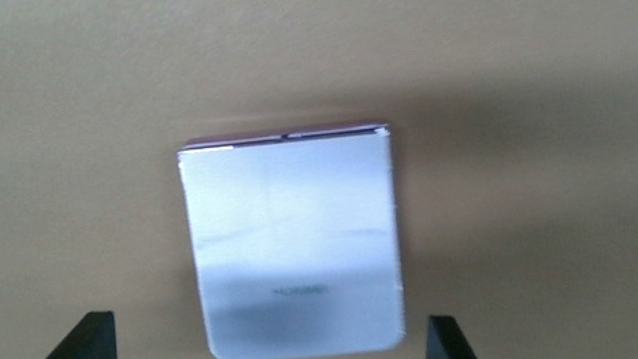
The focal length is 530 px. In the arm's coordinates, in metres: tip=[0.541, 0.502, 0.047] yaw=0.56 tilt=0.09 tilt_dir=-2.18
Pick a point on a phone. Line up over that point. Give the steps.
Phone: pixel (290, 244)
Spot straight below the gripper: (286, 293)
Offset right in the picture ≈ 0.002 m
Offset up in the picture ≈ 0.018 m
Picture right, in the arm's axes = (cos(yaw), sin(yaw)) = (cos(0.56), sin(0.56)) = (0.847, 0.531)
Picture up, in the arm's axes = (-sin(yaw), cos(yaw)) = (-0.531, 0.847)
Move = offset right × picture right + offset up × picture up = 0.002 × (0.847, 0.531) + 0.018 × (-0.531, 0.847) = (-0.008, 0.016) m
Target = tip + move = (0.541, 0.502) + (-0.008, 0.016) = (0.533, 0.518) m
Distance to move = √((-0.008)² + 0.016²) = 0.018 m
Lined up before the move (within 0.02 m)? 0.018 < 0.02, so yes
